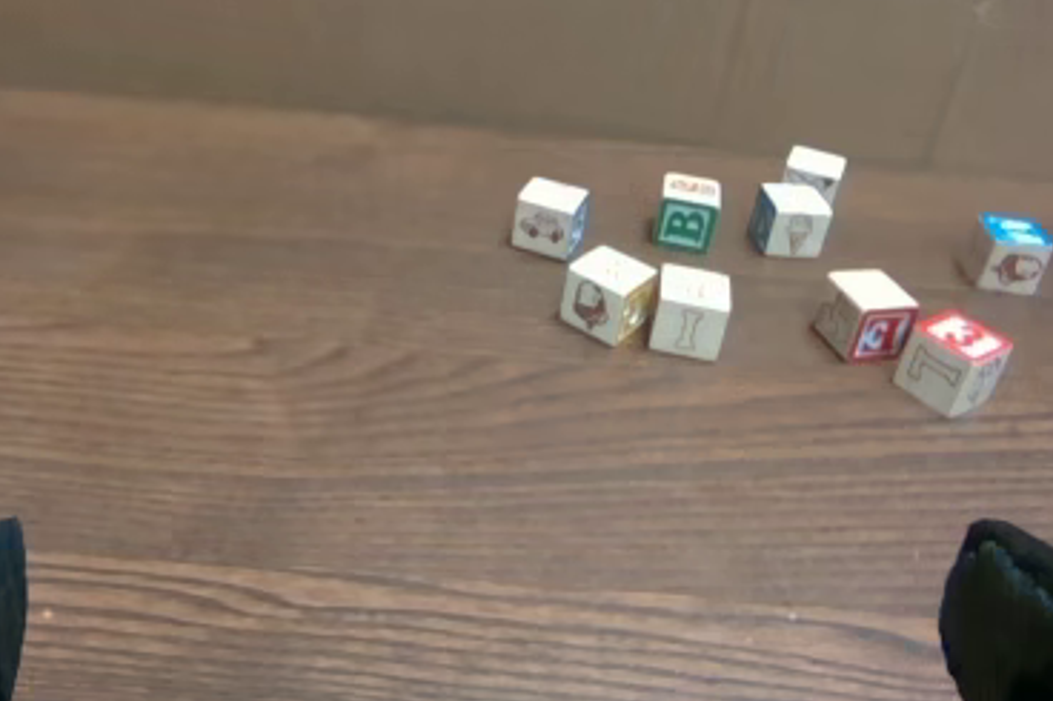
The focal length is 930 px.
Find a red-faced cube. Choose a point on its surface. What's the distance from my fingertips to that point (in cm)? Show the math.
Where the fingertips would meet: at (441, 573), depth ~ 9.5 cm
Red-faced cube: at (957, 353), depth ~ 38.7 cm
Ahead = object depth - fingertip depth = 38.7 - 9.5 = 29.2 cm
Right of the fingertips ~ 21.3 cm
Down from the fingertips ~ 1.2 cm
Distance = sqrt(ahead**2 + right**2 + down**2) = sqrt(29.2**2 + 21.3**2 + 1.2**2) = 36.2 cm
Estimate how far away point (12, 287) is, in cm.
41.3
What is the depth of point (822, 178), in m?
0.535
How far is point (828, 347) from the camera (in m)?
0.432
